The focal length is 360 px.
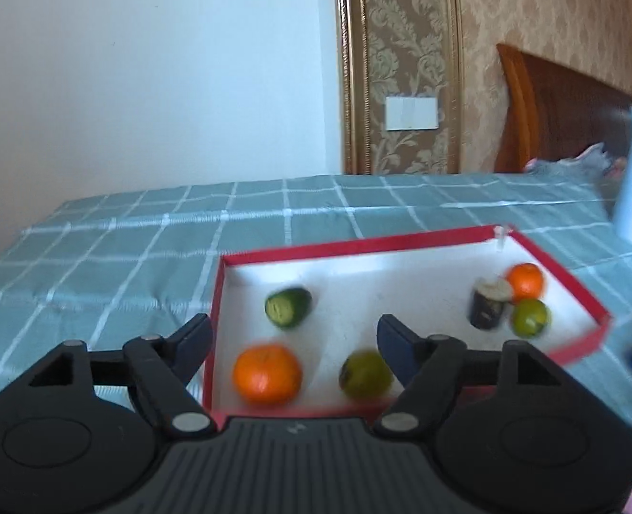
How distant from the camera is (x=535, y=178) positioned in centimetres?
67.3

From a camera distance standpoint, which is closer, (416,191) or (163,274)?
(163,274)

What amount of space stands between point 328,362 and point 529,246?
0.25 meters

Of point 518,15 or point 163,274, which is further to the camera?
point 518,15

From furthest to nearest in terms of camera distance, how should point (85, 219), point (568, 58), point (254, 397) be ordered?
point (568, 58)
point (85, 219)
point (254, 397)

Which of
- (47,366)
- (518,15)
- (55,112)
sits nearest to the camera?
(47,366)

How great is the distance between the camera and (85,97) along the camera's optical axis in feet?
2.10

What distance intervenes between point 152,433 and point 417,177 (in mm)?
663

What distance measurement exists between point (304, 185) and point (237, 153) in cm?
31.9

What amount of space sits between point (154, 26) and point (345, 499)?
0.89 meters

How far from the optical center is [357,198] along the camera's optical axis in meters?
0.55

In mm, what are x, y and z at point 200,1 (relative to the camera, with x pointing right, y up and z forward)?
(-264, 593, 639)

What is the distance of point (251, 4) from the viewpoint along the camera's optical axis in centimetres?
68.4

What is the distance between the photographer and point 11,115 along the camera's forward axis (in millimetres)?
570

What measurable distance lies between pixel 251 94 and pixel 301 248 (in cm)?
60.7

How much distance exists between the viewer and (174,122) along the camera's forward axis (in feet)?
2.47

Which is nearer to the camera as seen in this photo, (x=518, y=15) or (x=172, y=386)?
(x=172, y=386)

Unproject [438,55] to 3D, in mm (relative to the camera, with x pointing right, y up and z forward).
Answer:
(351, 552, 833)

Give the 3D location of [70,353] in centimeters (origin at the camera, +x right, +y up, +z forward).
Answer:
(-6.7, -2.8, 7.9)

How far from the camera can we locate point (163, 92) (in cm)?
71.0

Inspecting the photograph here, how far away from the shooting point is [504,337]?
10.30 inches

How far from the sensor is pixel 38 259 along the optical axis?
1.255 feet

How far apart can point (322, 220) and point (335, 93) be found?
478 millimetres
